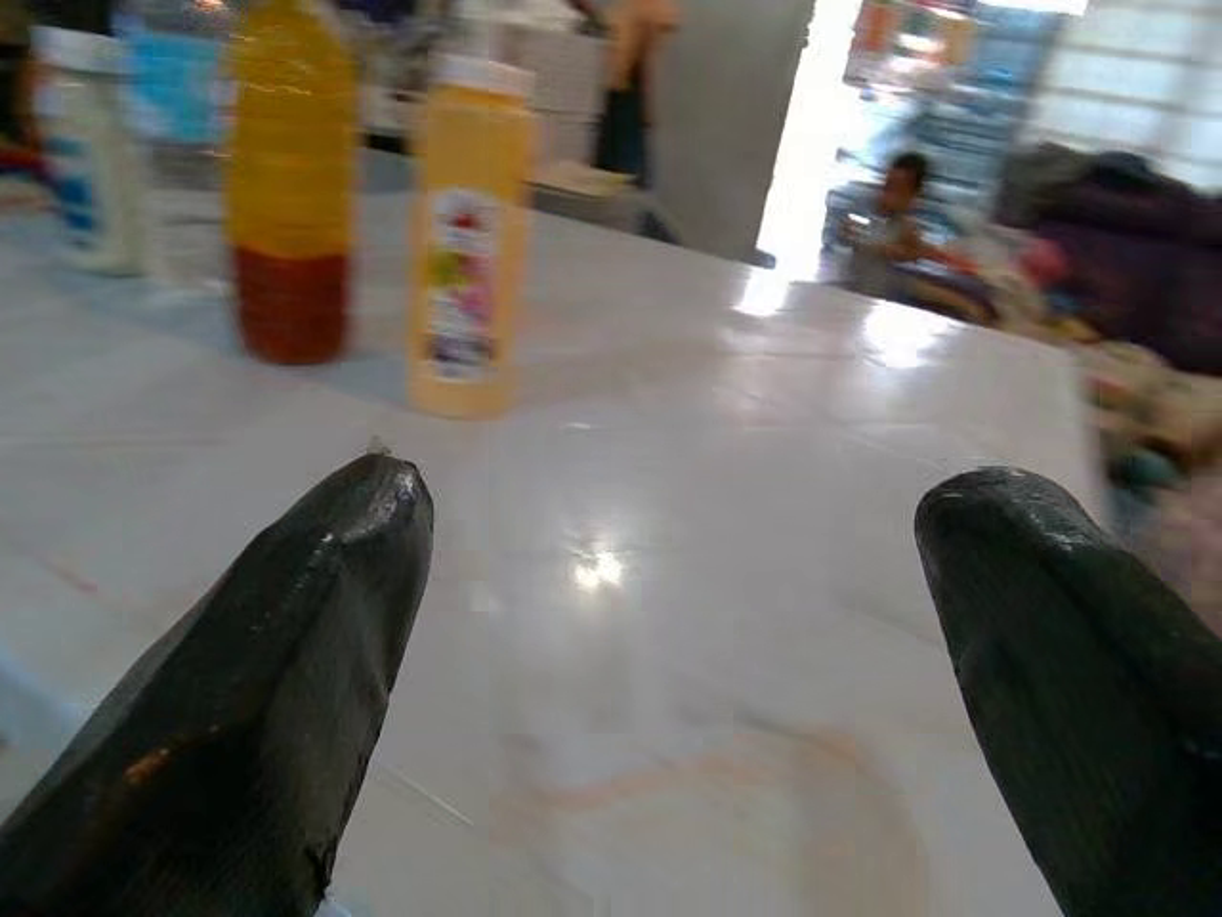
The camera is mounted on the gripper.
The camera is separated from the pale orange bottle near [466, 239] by 34.7 centimeters.
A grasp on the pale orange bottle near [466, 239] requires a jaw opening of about 5.3 centimeters.
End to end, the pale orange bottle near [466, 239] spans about 16.3 centimeters.
